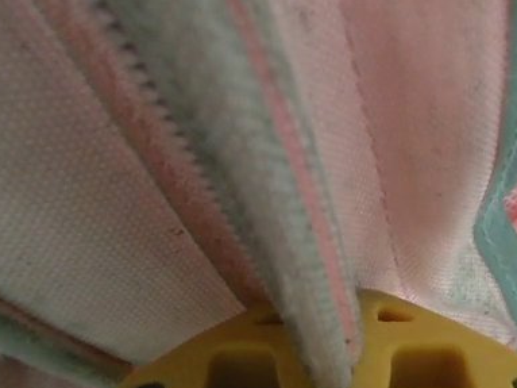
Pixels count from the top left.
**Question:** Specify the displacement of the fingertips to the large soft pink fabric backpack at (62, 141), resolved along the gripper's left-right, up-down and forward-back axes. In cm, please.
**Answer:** From the current fingertip position, the large soft pink fabric backpack at (62, 141) is reached by moving 3.4 cm to the left, 4.2 cm up and 1.2 cm back.

